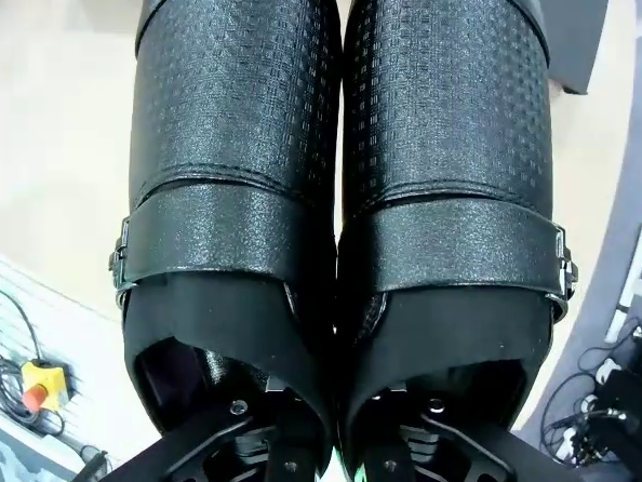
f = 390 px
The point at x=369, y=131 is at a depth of 11.7 cm.
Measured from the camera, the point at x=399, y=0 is 10.6 cm away.
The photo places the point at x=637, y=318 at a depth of 123.7 cm.
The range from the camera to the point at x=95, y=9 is 36.3 cm.
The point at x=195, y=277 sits 9.8 cm from the camera.
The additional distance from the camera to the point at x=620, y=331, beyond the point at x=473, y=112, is 114.8 cm.
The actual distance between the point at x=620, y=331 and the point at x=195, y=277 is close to 175.0 cm.
